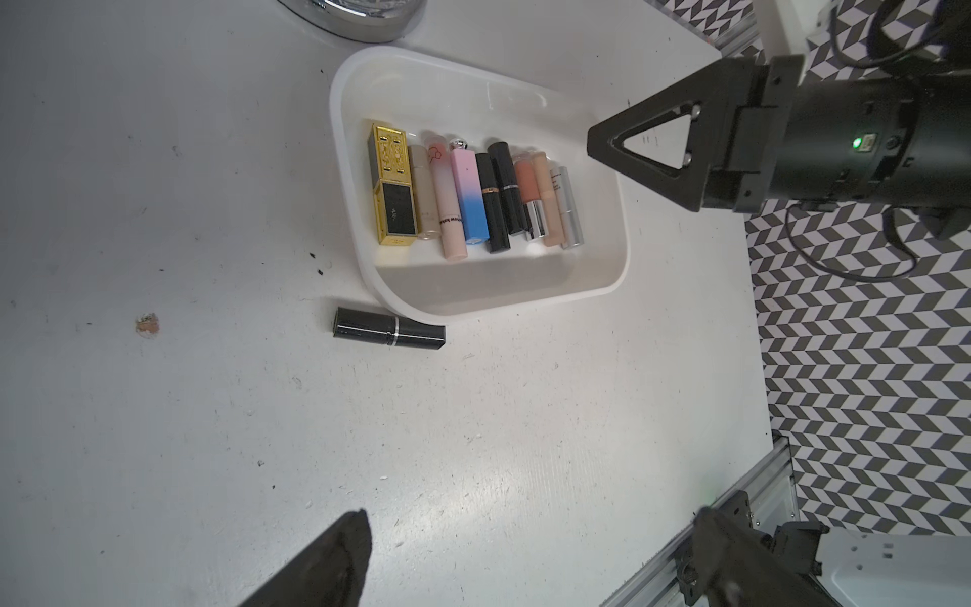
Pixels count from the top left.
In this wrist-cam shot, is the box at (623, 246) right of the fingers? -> Yep.
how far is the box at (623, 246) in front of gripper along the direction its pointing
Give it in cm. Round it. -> 30 cm.
